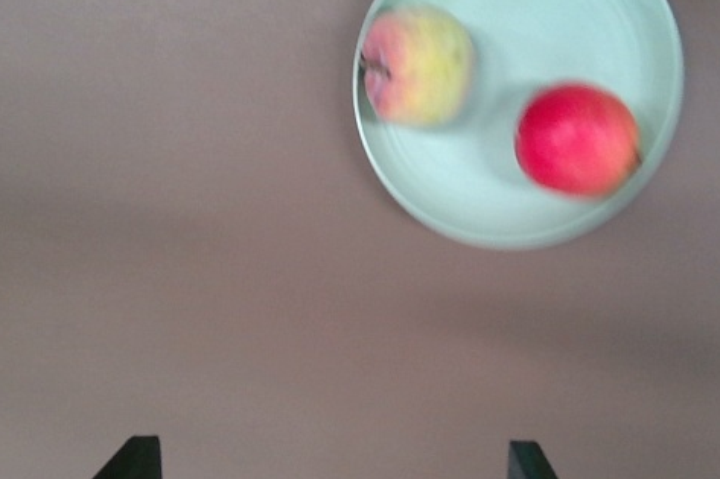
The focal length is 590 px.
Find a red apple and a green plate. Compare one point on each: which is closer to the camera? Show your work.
Red apple: at (576, 145), depth ~ 37.3 cm
Green plate: at (554, 2), depth ~ 41.4 cm
Compare the depths: 37.3 < 41.4
Answer: red apple
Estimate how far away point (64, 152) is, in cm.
47.6
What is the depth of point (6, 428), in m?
0.55
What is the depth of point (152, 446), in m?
0.14
